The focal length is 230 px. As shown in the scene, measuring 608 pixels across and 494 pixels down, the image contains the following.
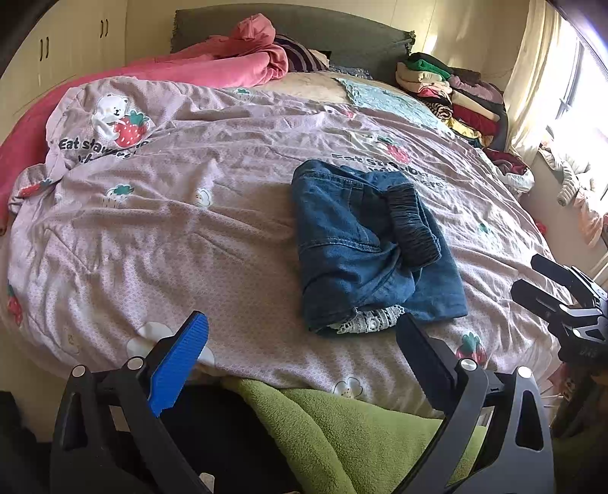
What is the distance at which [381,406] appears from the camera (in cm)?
16.7

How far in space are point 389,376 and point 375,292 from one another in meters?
0.084

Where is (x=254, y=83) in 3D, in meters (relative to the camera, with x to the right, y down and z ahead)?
(-0.182, -0.638, 0.715)

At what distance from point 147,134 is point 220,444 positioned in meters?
0.493

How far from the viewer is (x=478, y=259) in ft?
0.873

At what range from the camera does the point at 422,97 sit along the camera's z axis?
129.3 centimetres

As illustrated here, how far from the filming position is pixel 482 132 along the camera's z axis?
1.281 m

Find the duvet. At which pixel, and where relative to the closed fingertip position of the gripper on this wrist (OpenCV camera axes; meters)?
[190,228], offset (-0.111, -0.057, 0.084)

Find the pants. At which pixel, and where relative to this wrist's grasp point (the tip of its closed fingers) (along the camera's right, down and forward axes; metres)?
(364, 243), offset (0.055, -0.041, 0.067)

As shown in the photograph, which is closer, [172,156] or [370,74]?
[172,156]

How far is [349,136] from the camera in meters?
0.442

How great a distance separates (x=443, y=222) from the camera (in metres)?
0.310

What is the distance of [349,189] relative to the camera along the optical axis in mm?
243

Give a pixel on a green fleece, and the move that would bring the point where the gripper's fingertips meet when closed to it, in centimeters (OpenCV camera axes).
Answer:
(342, 429), offset (2.8, 8.9, -0.5)

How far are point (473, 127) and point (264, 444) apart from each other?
2.136 meters

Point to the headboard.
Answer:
(304, 30)

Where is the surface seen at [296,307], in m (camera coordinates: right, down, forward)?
(-0.005, 0.049, 0.197)

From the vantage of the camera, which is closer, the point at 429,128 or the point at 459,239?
the point at 459,239

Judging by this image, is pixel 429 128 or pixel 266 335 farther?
pixel 429 128

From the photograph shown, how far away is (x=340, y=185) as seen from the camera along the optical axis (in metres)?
0.243

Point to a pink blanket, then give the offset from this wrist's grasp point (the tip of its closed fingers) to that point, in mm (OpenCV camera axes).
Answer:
(212, 68), offset (-291, -631, 420)

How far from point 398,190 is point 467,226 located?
0.641 ft
